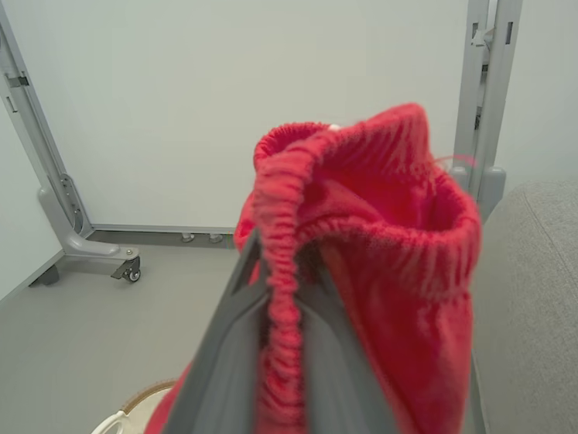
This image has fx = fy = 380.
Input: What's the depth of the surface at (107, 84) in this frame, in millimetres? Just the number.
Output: 871
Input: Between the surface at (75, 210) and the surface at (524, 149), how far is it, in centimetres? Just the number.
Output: 112.9
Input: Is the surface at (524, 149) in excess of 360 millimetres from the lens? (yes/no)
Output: yes
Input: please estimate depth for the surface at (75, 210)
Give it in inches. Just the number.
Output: 41.9
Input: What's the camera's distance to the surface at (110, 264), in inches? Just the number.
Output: 38.3
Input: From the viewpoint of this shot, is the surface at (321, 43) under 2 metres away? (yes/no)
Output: yes
